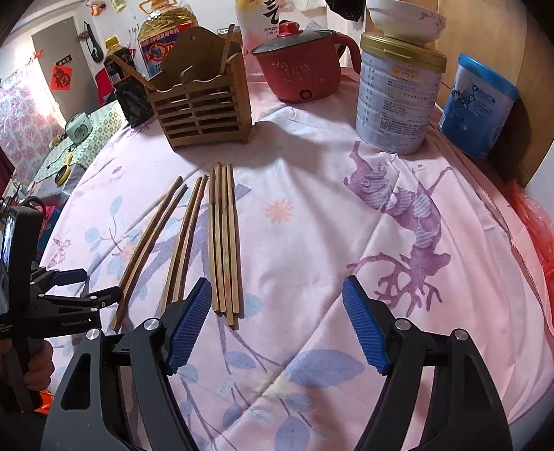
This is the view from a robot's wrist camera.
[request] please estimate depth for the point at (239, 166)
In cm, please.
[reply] Maybe 29.9 centimetres.
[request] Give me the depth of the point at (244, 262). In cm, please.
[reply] 21.7 centimetres.
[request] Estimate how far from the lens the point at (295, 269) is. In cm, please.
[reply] I'd say 20.8 centimetres.
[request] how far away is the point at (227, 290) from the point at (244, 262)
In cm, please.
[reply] 3.4 centimetres
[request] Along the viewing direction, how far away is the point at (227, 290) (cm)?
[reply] Its depth is about 19.9 centimetres.
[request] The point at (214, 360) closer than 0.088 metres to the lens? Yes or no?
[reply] No
